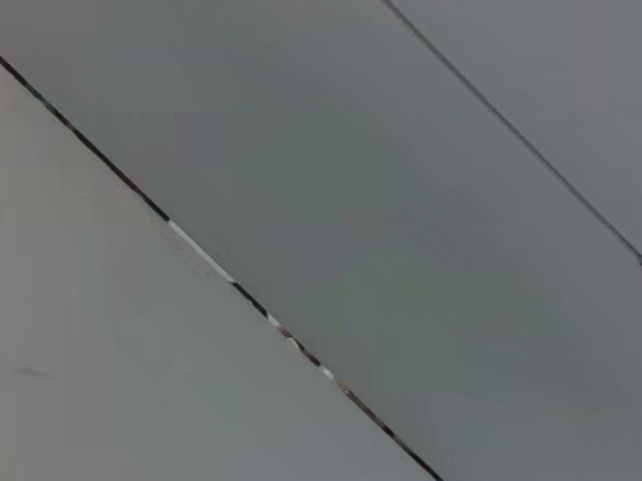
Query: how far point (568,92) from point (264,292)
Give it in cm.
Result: roughly 44.2 centimeters
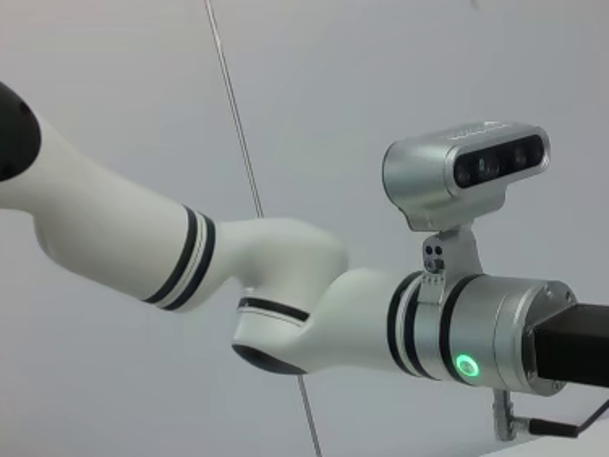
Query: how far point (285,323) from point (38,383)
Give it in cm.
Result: roughly 39.2 centimeters
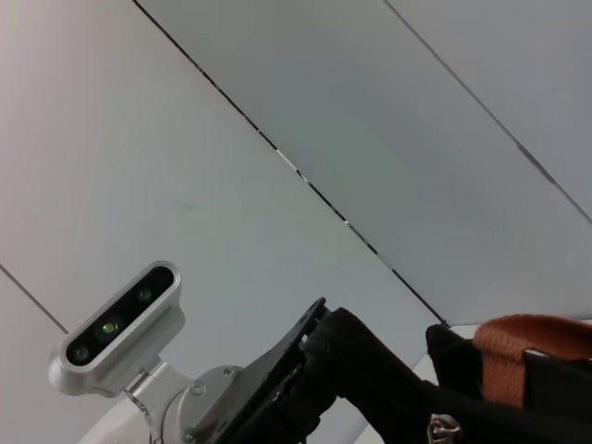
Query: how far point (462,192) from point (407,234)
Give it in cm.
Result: roughly 17.0 centimeters
